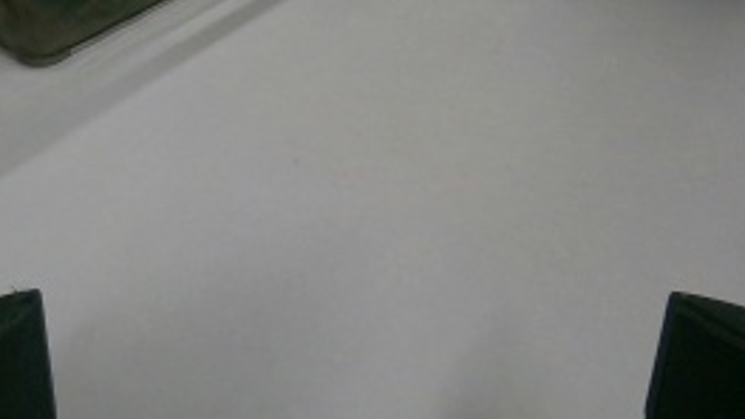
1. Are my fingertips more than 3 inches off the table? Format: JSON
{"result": false}
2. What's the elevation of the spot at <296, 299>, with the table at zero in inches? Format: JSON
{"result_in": 0.0}
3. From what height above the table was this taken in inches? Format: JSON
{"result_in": 5.1}
